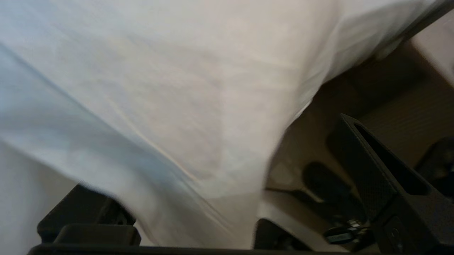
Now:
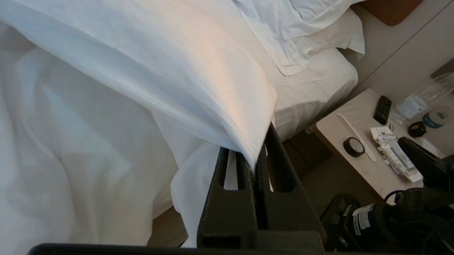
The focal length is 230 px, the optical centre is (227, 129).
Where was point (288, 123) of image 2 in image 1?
[369, 38]
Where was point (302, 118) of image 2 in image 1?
[390, 29]
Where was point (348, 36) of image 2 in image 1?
out of view
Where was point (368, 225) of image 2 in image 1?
out of view
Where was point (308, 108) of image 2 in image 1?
[405, 12]
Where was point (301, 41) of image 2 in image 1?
out of view
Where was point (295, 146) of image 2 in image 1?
[358, 76]
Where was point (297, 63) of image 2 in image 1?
out of view
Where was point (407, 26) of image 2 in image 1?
out of view
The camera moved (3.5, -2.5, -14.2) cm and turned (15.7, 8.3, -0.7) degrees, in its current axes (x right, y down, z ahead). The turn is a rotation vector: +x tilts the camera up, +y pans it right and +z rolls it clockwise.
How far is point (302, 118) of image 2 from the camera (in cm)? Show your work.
Match in image 1: (390, 29)
Lens distortion: small
Without the rotation = (390, 29) rotated by (-15.7, -8.3, 0.7) degrees = (336, 104)
Disparity in x = 336 - 302 = 34 px
Pixels from centre = 336 - 227 = 109 px
Depth = (focal length × move right - pixels from centre × move ahead) / disparity = (230 × 3.5 - 109 × (-14.2)) / 34 = (805 - (-1547.8)) / 34 = 2352.8 / 34 = 69.2 cm
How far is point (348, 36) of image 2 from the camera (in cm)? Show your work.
Match in image 1: out of view, so can't triangulate
Estimated depth ≈ 84.8 cm
